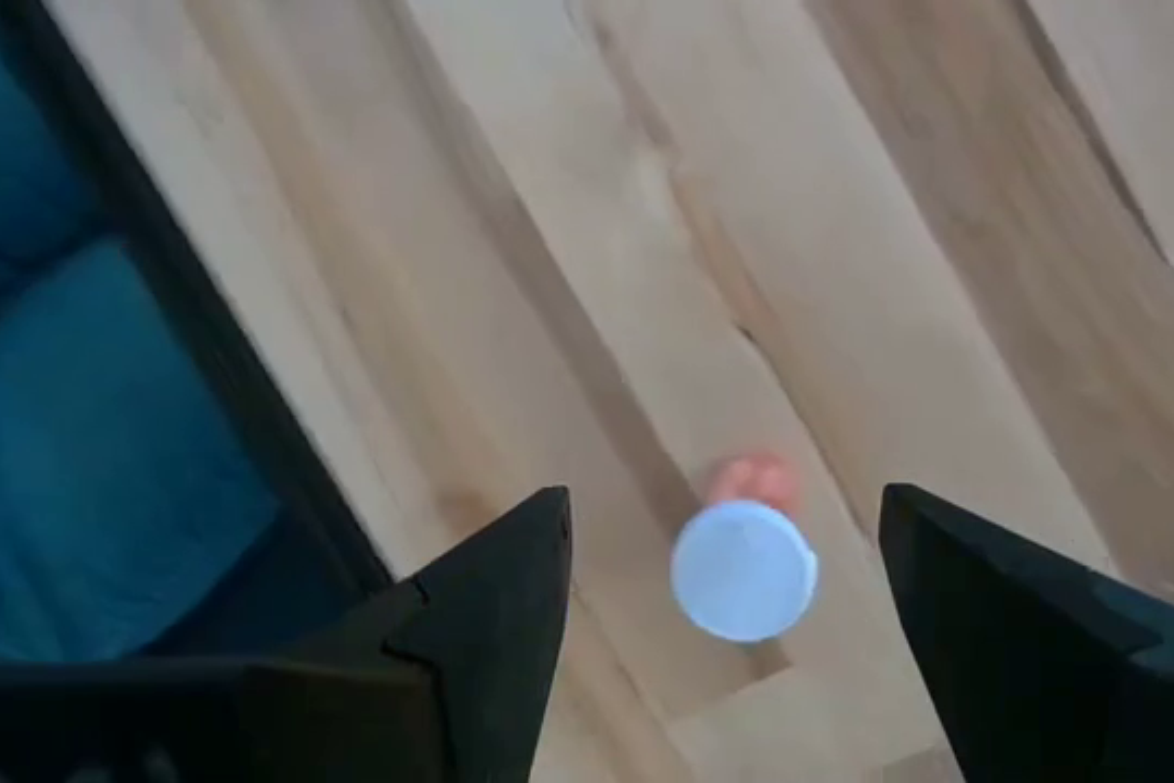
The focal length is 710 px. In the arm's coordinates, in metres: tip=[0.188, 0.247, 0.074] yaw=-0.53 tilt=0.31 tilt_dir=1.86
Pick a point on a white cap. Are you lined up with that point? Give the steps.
White cap: at (740, 557)
Going straight down, the gripper lands at: (780, 420)
Gap right in the picture: about -0.002 m
Gap up in the picture: about -0.016 m
Picture right, in the arm's axes = (cos(yaw), sin(yaw)) = (cos(-0.53), sin(-0.53)) = (0.863, -0.506)
Picture up, in the arm's axes = (-sin(yaw), cos(yaw)) = (0.506, 0.863)
Move = gap right * picture right + gap up * picture up = -0.002 * (0.863, -0.506) + (-0.016) * (0.506, 0.863) = (-0.010, -0.013) m
Goal = tip + move = (0.188, 0.247) + (-0.010, -0.013) = (0.178, 0.234) m
Distance to move = sqrt((-0.010)^2 + (-0.013)^2) = 0.016 m
Lined up (within 0.02 m)? 0.016 < 0.02, so yes
